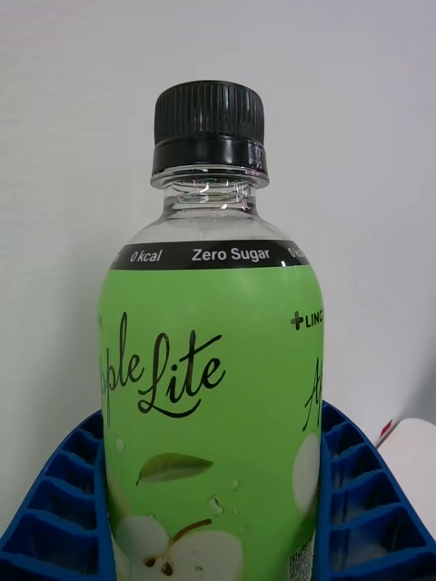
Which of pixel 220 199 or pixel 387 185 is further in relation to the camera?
pixel 387 185

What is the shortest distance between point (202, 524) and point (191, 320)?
4.7cm

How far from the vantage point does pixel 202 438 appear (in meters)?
0.078

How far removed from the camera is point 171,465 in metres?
0.080

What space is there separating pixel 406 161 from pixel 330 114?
0.112 metres

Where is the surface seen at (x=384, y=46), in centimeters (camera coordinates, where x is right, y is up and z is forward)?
(12.7, 18.7, 26.9)

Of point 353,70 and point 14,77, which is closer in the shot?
point 14,77

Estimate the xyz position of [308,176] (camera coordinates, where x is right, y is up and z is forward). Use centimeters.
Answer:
(6.5, 8.2, 25.2)

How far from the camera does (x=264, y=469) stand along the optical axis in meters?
0.082

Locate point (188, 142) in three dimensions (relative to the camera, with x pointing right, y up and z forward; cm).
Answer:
(-0.7, 3.8, 8.9)

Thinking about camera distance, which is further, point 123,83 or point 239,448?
point 123,83

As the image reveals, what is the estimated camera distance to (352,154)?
0.273 meters

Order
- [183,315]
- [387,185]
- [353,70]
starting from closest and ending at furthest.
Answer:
1. [183,315]
2. [353,70]
3. [387,185]

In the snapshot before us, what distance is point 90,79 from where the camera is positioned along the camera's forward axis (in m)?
0.162

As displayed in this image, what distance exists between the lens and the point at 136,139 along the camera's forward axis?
17.9 cm

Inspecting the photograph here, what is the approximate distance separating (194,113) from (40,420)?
163mm

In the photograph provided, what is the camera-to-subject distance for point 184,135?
3.52 inches

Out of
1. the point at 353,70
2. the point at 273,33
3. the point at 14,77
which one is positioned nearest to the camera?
the point at 14,77

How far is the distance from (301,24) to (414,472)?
555 mm

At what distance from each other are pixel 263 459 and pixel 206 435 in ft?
0.050

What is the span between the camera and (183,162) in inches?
3.54

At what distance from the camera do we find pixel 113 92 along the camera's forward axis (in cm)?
16.9
